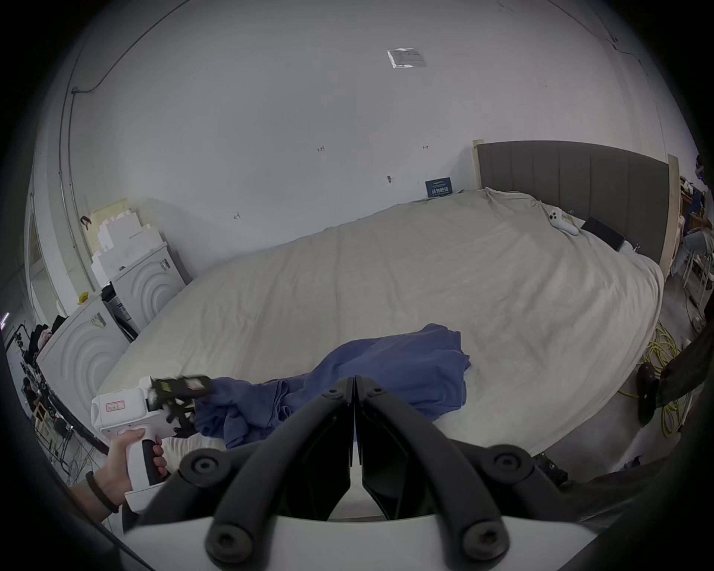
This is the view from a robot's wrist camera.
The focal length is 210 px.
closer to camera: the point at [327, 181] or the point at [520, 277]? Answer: point at [520, 277]
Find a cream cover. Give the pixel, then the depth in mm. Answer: [386, 277], 528 mm
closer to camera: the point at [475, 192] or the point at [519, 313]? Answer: point at [519, 313]
